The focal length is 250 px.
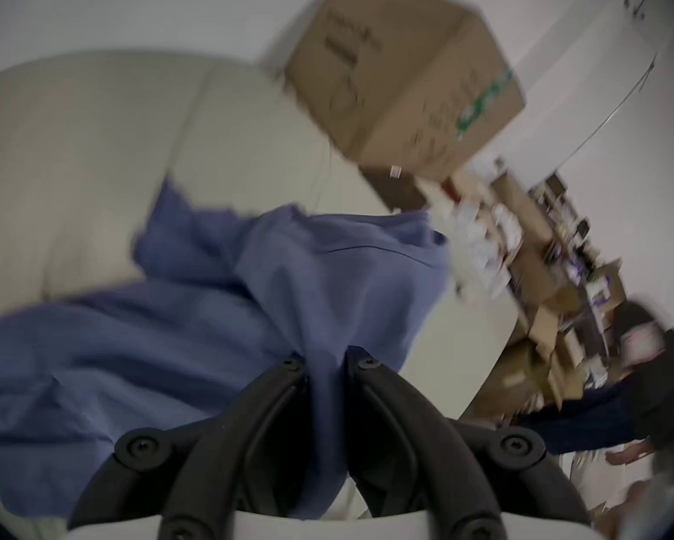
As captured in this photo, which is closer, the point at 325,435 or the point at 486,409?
the point at 325,435

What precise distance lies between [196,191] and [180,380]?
0.243 meters

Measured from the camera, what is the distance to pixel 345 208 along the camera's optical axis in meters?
0.439

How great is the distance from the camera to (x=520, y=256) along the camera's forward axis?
109.4cm

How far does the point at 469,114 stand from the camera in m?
0.557

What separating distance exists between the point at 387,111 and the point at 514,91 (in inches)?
20.17

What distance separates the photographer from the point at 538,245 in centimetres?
108.0

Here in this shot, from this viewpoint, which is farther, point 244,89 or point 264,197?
point 244,89

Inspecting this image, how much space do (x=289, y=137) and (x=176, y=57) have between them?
0.488 meters

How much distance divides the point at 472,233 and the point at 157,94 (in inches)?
31.48

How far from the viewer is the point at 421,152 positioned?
0.652 meters

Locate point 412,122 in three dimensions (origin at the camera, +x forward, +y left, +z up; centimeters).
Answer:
(52.9, -19.4, 36.8)

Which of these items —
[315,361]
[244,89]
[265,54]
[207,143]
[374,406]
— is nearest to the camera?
[374,406]

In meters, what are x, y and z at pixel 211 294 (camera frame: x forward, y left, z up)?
(0.209, 0.117, -0.024)

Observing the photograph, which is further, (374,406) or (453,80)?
(453,80)

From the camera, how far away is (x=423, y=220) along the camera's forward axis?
0.168 m

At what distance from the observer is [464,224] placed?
0.551m

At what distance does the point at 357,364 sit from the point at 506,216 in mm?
1151

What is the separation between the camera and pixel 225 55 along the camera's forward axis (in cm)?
56.4

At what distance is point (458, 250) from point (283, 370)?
1.857 feet

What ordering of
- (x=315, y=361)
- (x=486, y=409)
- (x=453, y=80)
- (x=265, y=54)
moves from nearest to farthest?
(x=315, y=361) < (x=453, y=80) < (x=265, y=54) < (x=486, y=409)

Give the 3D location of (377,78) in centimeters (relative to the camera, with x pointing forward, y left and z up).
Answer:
(43.5, -9.6, 42.5)

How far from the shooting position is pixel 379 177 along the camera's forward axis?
1.912 feet
